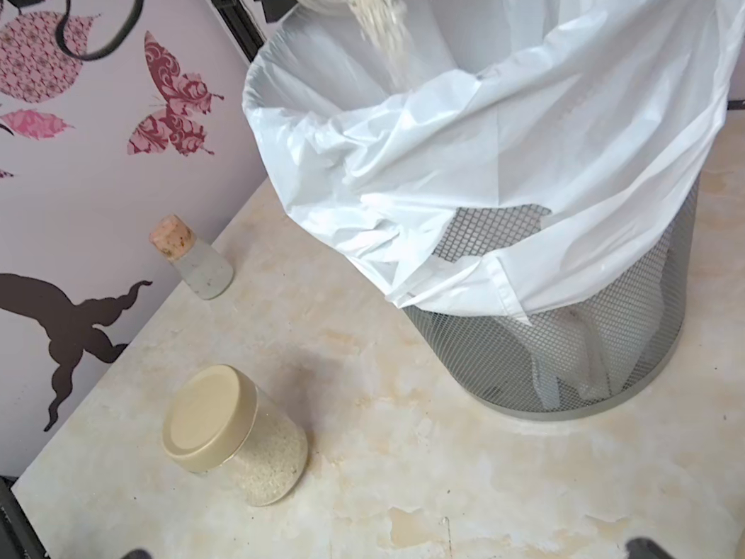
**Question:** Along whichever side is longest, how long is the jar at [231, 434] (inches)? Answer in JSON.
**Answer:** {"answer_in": 5.0}

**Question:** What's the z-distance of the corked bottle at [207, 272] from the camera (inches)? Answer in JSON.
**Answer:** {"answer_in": 26.8}

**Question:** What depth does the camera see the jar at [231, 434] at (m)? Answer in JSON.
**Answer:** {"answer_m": 0.376}

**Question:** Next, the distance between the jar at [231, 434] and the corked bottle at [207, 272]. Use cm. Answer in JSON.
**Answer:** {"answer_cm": 36.0}

